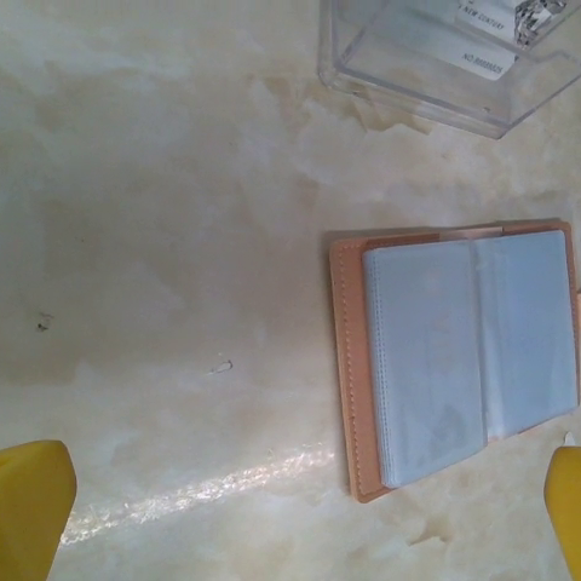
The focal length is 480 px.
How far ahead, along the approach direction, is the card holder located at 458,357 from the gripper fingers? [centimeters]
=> roughly 10.5 centimeters
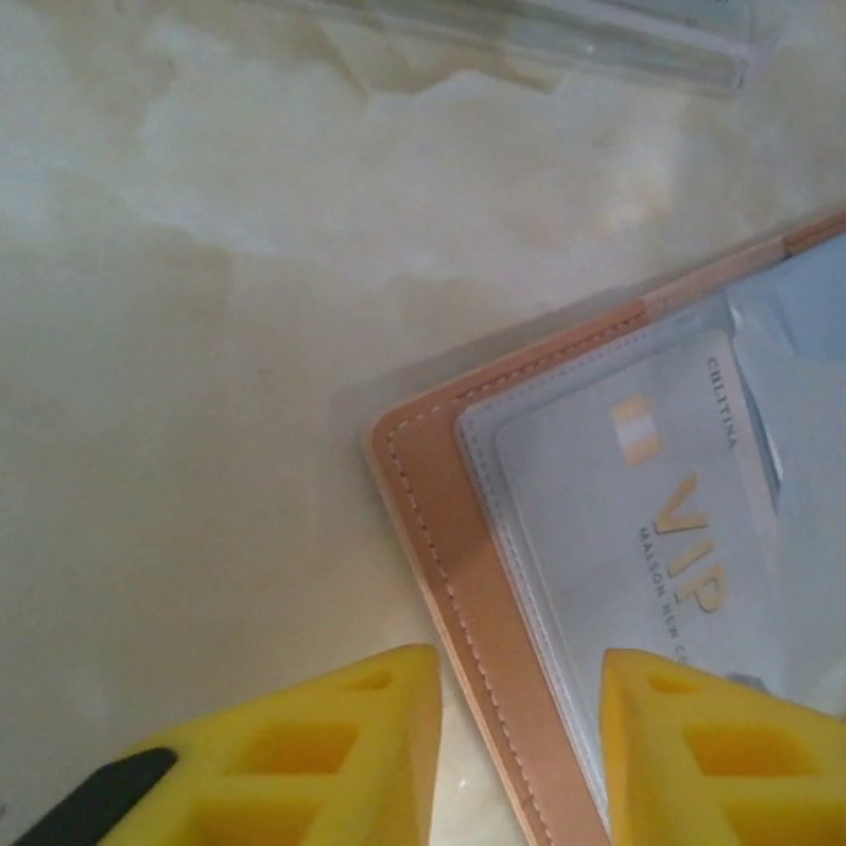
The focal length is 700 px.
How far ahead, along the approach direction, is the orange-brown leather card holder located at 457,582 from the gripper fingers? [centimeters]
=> roughly 1.9 centimeters
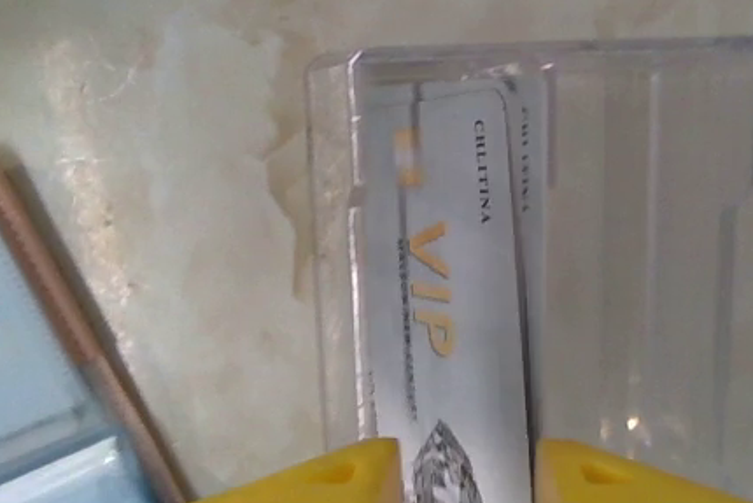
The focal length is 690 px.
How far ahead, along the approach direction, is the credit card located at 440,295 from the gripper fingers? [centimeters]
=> roughly 4.5 centimeters
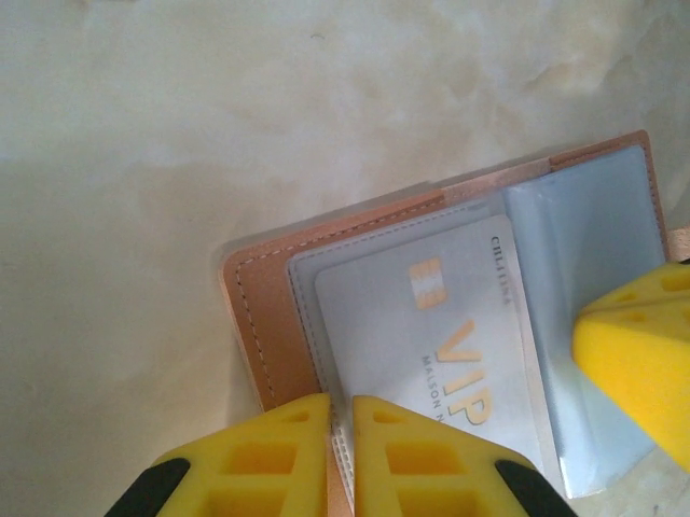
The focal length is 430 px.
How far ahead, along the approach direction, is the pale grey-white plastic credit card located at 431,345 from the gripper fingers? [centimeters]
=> roughly 1.5 centimeters
